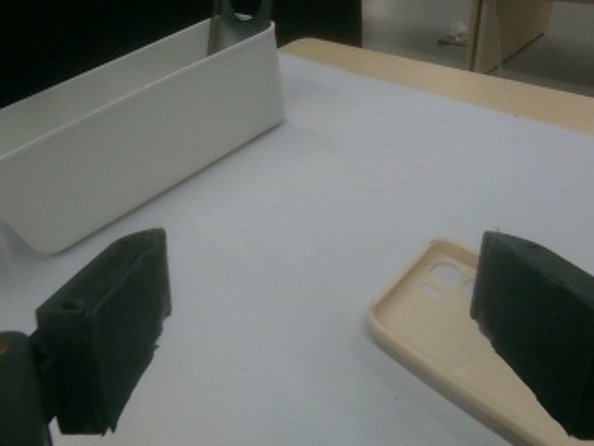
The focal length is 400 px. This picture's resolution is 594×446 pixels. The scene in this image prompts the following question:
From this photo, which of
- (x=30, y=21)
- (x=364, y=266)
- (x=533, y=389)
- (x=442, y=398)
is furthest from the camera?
(x=30, y=21)

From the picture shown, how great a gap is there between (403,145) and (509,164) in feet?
0.275

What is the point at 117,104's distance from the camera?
0.292m

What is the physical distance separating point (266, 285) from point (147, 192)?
0.491 feet

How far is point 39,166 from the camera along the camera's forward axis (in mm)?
277

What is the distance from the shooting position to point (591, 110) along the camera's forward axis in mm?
380

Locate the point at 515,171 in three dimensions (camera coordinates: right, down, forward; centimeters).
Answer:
(16.3, -3.8, 30.6)

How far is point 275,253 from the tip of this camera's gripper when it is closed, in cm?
17.5

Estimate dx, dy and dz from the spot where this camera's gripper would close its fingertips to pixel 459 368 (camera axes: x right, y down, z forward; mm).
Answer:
(77, 65, 93)

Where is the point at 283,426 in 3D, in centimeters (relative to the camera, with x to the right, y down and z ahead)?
(-0.7, 10.2, 20.0)

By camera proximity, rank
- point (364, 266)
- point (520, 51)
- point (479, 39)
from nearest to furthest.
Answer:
point (364, 266) < point (479, 39) < point (520, 51)

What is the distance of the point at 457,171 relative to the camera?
0.317 metres

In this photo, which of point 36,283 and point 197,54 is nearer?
point 36,283

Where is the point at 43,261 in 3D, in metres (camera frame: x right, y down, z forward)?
(-0.208, 0.031, 0.321)

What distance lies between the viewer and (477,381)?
0.200 metres

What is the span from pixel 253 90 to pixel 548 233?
0.850ft

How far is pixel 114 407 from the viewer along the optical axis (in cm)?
6.9

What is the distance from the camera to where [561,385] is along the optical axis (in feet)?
0.240

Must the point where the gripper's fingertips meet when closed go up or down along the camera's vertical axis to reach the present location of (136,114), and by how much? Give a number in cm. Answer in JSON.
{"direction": "up", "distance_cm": 9.2}

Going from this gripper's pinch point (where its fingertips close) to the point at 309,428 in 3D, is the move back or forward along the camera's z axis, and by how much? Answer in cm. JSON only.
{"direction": "forward", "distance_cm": 8.5}

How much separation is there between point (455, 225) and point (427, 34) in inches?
88.04

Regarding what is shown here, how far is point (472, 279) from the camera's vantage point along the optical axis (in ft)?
0.796

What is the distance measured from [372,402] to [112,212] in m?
0.251

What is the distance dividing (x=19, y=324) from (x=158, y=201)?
140 mm

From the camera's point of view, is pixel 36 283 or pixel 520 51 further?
pixel 520 51

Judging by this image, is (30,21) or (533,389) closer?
(533,389)

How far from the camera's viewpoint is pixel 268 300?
257mm
